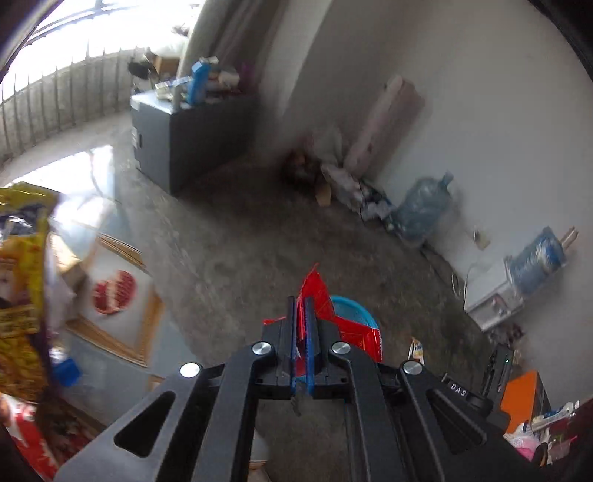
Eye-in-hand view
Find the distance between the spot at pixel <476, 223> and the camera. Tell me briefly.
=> 1.106 metres, roughly.
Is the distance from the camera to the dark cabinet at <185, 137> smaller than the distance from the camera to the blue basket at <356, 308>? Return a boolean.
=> False
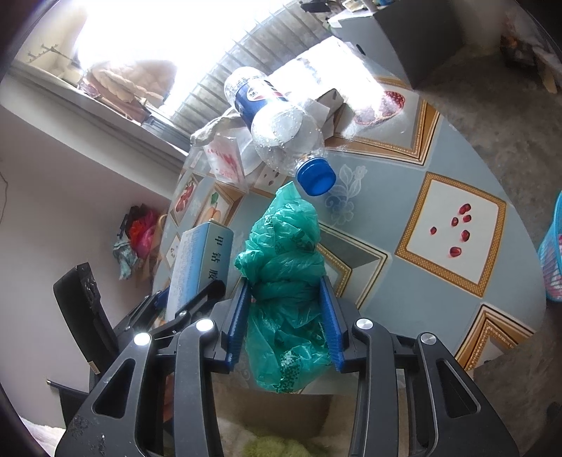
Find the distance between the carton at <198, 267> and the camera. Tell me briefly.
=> 0.182 metres, roughly.
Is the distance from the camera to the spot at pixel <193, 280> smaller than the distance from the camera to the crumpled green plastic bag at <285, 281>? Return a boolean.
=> False
